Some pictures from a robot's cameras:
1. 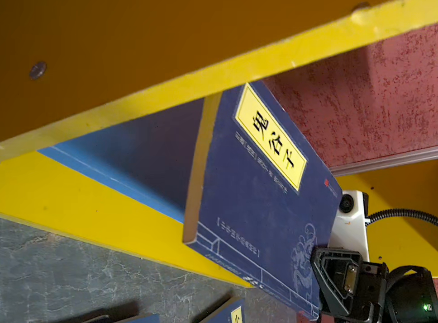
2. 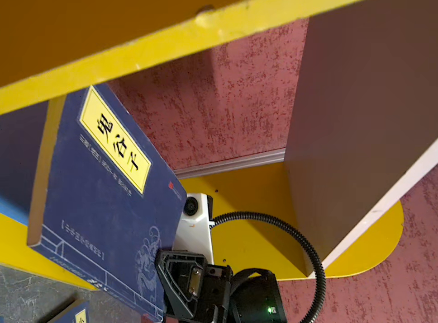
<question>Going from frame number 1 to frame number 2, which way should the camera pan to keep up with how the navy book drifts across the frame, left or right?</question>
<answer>left</answer>
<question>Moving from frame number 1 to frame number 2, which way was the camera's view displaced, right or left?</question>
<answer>right</answer>
